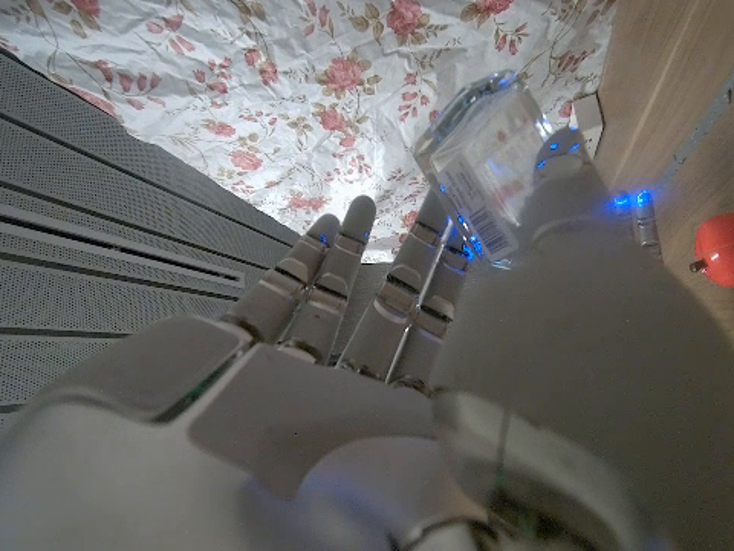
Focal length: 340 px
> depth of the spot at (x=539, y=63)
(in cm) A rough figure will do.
about 57 centimetres
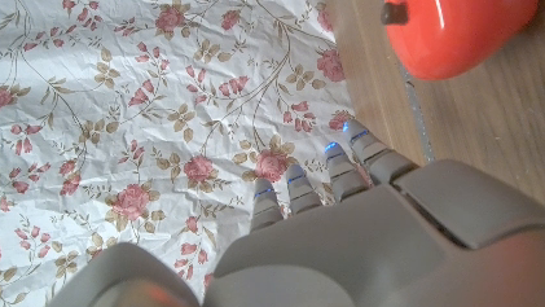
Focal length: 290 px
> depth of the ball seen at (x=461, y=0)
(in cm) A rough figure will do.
about 10 centimetres
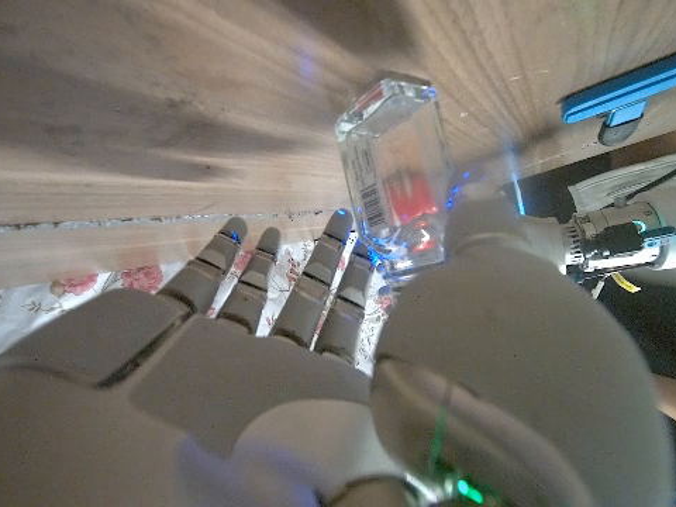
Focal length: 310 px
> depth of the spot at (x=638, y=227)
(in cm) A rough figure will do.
about 31 centimetres
